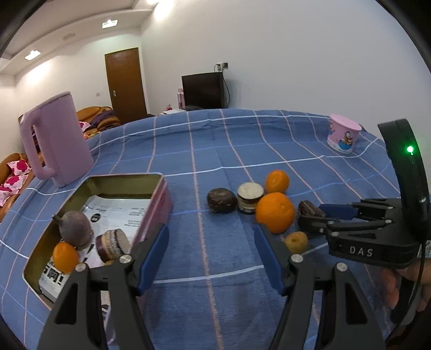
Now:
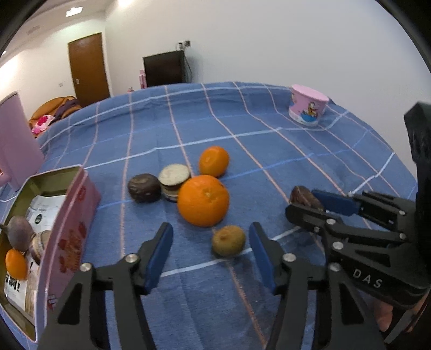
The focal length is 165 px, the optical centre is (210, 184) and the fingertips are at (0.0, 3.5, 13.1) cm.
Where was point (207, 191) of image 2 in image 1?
[282, 204]
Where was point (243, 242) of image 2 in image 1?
[307, 244]
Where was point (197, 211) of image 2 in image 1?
[274, 220]
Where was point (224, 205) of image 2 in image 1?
[292, 216]
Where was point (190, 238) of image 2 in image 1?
[263, 242]
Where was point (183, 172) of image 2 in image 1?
[259, 189]
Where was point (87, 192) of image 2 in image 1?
[166, 198]
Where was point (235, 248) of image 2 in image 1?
[302, 247]
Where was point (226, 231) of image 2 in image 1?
[296, 235]
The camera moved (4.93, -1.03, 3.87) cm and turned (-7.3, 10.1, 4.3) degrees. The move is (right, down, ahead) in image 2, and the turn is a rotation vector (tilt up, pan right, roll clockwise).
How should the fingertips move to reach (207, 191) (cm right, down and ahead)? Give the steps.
Same point in image 1: (282, 204)
Lens distortion: too large to triangulate
Depth by eye ≈ 13.5 cm
Right of the camera = (x - centre x) * depth / focal length = (207 - 210) * 13.5 / 165 = -0.2 cm
Down from the camera = (y - centre y) * depth / focal length = (191 - 184) * 13.5 / 165 = 0.6 cm
From the fingertips = (right, down, depth) - fingertips = (-0.2, 0.6, 13.5) - (0.0, 3.5, 13.1) = (-0.2, -2.9, 0.4) cm
Would closing now pinch that exact spot? no
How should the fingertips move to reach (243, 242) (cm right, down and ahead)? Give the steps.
Same point in image 1: (307, 244)
Lens distortion: too large to triangulate
Depth by eye ≈ 12.1 cm
Right of the camera ≈ 2.5 cm
Down from the camera ≈ 4.6 cm
From the fingertips = (right, down, depth) - fingertips = (2.5, 4.6, 12.1) - (0.0, 3.5, 13.1) = (2.5, 1.1, -1.0) cm
Would closing now pinch that exact spot? maybe
